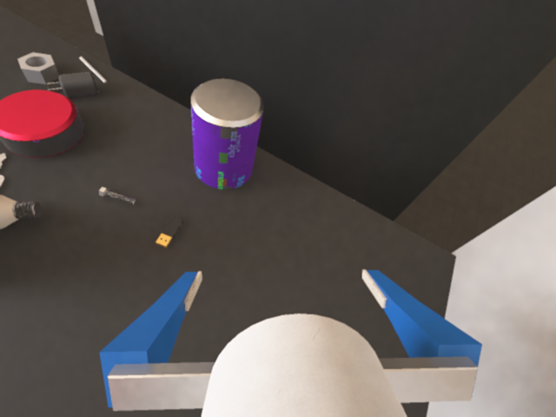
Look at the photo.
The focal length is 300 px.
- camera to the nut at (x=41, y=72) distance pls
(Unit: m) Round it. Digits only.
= 0.41
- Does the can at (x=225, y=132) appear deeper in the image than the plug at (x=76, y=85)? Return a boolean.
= false
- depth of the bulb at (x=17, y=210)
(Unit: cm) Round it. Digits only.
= 29
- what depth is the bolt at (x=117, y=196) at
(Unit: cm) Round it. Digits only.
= 34
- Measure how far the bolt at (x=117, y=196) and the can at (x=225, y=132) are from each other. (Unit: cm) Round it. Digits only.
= 15
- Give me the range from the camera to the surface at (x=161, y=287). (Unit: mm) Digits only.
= 301
